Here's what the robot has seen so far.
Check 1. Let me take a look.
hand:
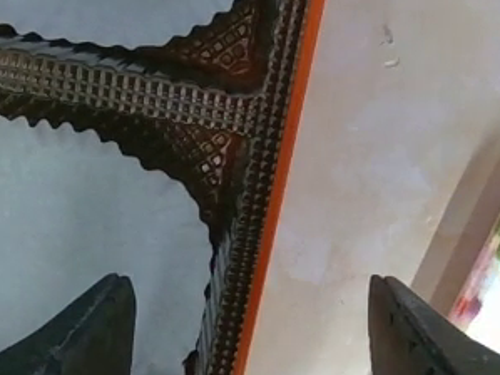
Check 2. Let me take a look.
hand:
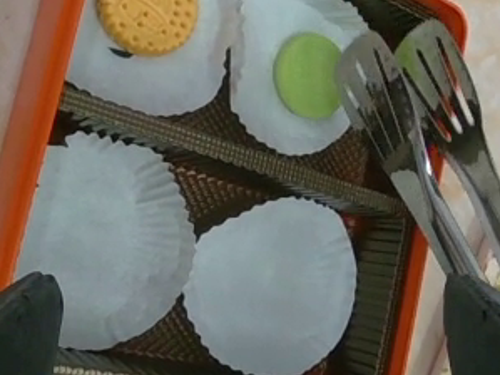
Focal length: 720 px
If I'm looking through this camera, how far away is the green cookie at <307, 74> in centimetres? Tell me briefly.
Somewhere near 38.1 centimeters.

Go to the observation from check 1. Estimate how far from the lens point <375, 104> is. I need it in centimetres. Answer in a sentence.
The camera is 20.4 centimeters from point <375, 104>.

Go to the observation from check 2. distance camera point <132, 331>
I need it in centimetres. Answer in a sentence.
The camera is 32.6 centimeters from point <132, 331>.

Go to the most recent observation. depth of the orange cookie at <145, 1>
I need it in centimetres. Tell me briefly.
33.0 centimeters, roughly.

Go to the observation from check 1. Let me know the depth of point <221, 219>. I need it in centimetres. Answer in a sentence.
It's roughly 20.8 centimeters from the lens.

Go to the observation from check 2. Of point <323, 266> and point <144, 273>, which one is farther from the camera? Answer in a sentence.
I think point <323, 266>.

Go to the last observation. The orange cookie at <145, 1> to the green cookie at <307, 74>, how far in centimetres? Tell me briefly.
About 9.6 centimeters apart.

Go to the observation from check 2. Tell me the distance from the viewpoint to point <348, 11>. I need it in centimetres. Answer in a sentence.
It's roughly 37.5 centimeters from the lens.

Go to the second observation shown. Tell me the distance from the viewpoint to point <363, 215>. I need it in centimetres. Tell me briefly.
38.6 centimeters, roughly.

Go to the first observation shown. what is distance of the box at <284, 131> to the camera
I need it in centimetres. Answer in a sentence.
The camera is 16.0 centimeters from the box at <284, 131>.

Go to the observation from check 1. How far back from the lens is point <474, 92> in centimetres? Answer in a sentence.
Its depth is about 20.4 centimeters.

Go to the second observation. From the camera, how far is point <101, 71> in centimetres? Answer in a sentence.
I'd estimate 32.8 centimeters.

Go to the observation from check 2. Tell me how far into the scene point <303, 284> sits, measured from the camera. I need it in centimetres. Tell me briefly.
38.2 centimeters or so.

